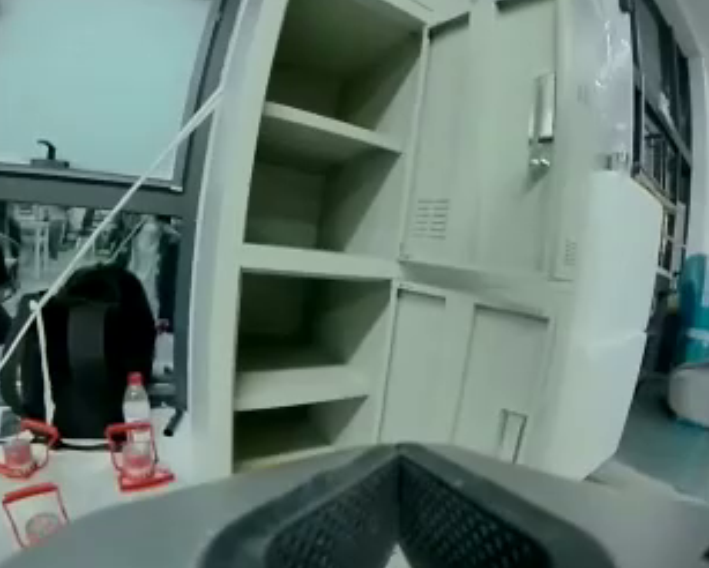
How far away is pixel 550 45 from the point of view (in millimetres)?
351

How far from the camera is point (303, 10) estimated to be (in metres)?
0.522

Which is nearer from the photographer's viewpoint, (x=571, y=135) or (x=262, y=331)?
(x=571, y=135)

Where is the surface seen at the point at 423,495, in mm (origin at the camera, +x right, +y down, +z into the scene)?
(19, 61, 91)

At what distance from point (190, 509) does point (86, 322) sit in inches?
33.05

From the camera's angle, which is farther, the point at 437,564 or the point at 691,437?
the point at 691,437

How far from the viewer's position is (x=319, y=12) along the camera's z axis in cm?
52.1

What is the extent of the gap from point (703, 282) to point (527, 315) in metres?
1.661

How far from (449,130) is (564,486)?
1.658 feet

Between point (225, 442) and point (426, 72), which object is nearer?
point (225, 442)

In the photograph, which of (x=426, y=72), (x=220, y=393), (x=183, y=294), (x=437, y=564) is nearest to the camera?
(x=437, y=564)

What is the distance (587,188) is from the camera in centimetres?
83.4

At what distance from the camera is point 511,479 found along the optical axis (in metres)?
0.080

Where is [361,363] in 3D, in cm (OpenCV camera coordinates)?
(1.2, 15.6, 67.1)

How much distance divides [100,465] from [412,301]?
851mm

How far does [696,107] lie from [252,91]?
20.972ft

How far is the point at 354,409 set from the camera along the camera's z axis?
0.685 metres

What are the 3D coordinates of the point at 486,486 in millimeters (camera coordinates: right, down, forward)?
(32, 52, 78)

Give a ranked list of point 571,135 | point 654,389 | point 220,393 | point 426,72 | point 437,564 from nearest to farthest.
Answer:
1. point 437,564
2. point 571,135
3. point 220,393
4. point 426,72
5. point 654,389

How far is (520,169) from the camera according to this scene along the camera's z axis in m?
0.390

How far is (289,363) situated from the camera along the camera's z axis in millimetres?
700

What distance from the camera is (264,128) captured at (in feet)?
1.796
